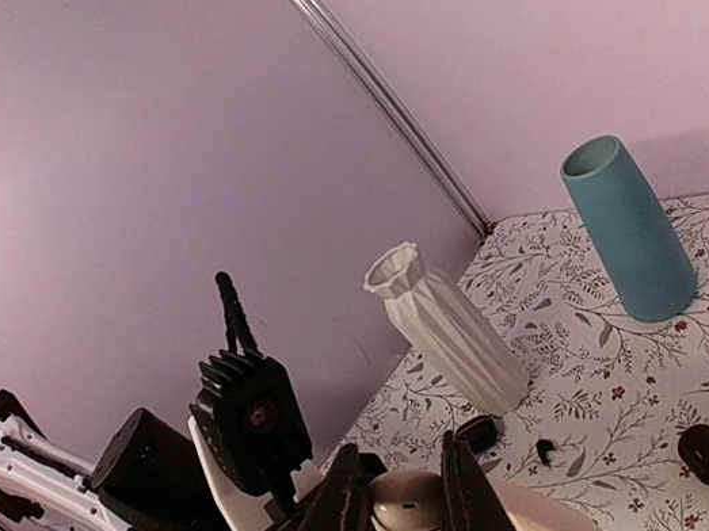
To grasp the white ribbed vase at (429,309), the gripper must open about 76 millimeters.
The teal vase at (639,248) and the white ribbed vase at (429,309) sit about 225 millimeters from each other.
